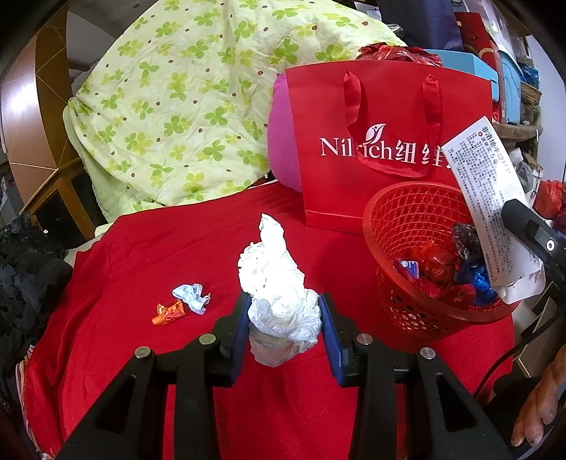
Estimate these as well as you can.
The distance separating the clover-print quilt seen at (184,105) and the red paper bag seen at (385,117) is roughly 87.6 centimeters.
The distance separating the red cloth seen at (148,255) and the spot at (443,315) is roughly 67.3 centimeters.
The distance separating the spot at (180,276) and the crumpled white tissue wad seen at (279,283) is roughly 41.6 centimeters.
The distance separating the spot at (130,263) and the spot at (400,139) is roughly 73.5 centimeters.
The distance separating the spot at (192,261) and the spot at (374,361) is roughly 48.9 centimeters.
